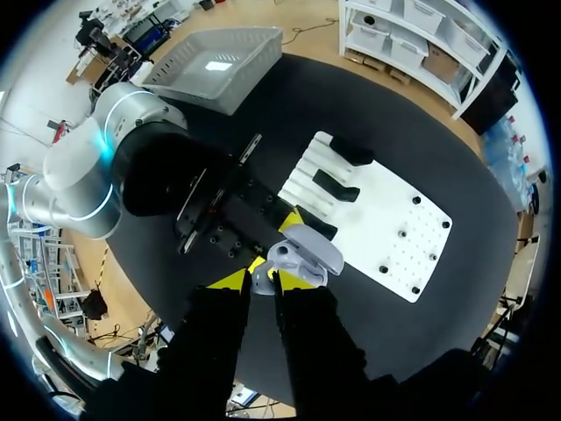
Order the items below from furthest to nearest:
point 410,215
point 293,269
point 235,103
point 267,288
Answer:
point 235,103 → point 410,215 → point 293,269 → point 267,288

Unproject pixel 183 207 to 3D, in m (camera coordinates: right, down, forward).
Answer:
(-0.074, 0.002, 0.150)

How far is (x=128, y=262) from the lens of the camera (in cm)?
34.2

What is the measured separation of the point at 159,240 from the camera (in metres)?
0.323

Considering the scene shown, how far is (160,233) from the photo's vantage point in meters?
0.324

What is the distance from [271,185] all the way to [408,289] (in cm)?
28.6

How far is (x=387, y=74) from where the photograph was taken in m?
1.014

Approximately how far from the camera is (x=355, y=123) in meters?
0.276

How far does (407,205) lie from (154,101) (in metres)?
0.372

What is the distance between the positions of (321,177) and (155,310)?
43.0cm

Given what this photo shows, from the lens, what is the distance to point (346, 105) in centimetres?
28.4

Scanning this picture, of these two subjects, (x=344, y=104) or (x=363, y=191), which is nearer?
(x=363, y=191)

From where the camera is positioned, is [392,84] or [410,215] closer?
[410,215]

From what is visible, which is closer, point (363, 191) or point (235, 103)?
point (363, 191)

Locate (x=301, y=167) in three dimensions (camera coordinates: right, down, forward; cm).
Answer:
(5.0, -5.7, 27.8)

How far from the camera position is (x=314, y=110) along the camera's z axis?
0.297m

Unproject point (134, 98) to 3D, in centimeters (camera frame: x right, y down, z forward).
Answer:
(-16.1, -12.7, 15.1)

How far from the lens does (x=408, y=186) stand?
0.234 m

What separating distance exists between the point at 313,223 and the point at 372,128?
20.0 centimetres

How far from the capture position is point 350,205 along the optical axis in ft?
0.832

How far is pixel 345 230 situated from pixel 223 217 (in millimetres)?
177

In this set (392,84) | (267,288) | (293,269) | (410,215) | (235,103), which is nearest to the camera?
(267,288)

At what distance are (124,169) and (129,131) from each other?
0.090 meters
